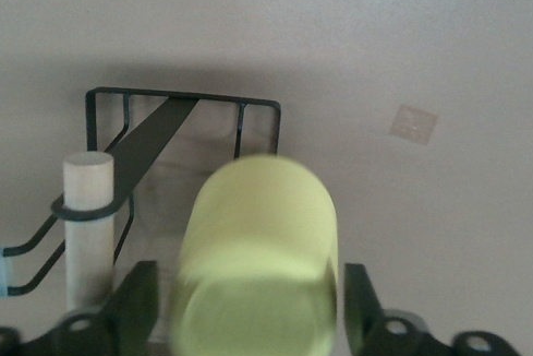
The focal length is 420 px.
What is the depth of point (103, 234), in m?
0.117
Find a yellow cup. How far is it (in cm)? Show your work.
Location: (253, 300)
Endpoints: (179, 269), (336, 274)
Size in pixels = sqrt((336 - 179)^2 + (274 - 269)^2) = 157 px
Real size ≈ 5.1 cm
Depth = focal length * real size / size in pixels = 420 * 5.1 / 157 = 13.6 cm
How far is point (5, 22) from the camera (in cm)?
27.7
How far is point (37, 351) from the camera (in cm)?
10.8
